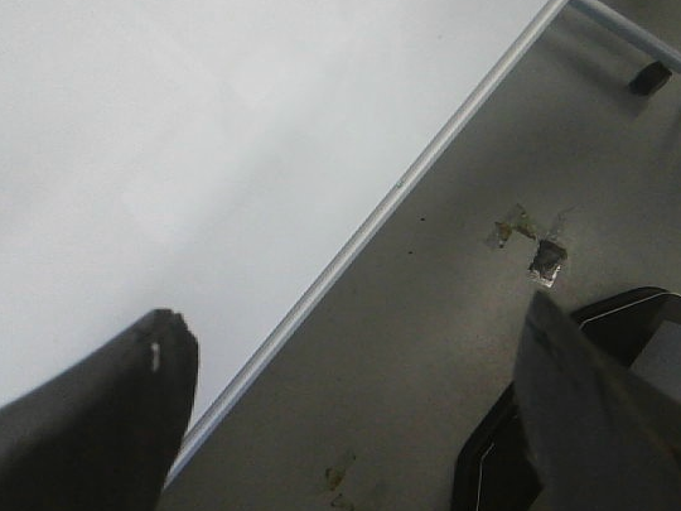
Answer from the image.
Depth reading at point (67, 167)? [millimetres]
303
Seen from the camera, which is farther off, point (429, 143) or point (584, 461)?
point (429, 143)
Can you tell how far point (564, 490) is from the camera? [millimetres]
101
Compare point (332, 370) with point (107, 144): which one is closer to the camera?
point (107, 144)
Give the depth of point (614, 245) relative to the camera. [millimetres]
1095
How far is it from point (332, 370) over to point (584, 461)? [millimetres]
1018
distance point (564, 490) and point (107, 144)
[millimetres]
274
